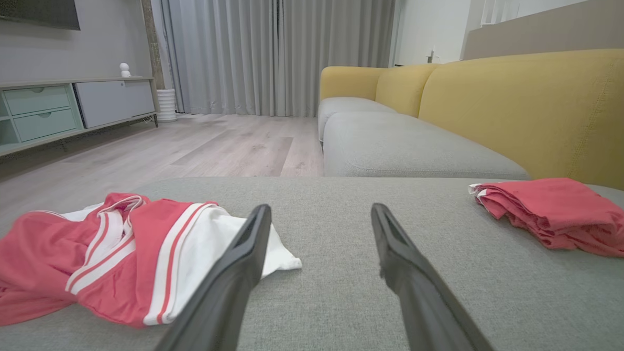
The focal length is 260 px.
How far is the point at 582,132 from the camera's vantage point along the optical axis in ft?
2.04

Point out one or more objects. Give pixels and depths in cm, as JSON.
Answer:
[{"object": "low cabinet", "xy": [63, 106], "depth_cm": 168.2}]

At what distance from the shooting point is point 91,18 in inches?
89.37

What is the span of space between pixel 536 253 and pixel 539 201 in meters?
0.06

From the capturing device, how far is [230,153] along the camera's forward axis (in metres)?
1.91

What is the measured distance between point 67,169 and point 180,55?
8.205 ft

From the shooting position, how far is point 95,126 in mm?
1917

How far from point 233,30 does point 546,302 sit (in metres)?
3.96

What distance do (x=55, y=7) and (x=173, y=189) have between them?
2.49 metres

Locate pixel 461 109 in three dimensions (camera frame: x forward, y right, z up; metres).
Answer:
(1.174, 0.692, 0.304)

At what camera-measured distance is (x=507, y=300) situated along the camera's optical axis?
214 mm

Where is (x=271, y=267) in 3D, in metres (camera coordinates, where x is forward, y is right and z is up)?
(0.235, -0.037, -0.086)

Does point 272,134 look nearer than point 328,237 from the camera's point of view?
No

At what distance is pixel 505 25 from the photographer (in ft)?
4.41

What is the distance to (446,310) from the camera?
5.9 centimetres

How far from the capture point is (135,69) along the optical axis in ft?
9.38

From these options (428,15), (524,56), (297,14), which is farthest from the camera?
(297,14)

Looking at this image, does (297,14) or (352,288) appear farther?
(297,14)
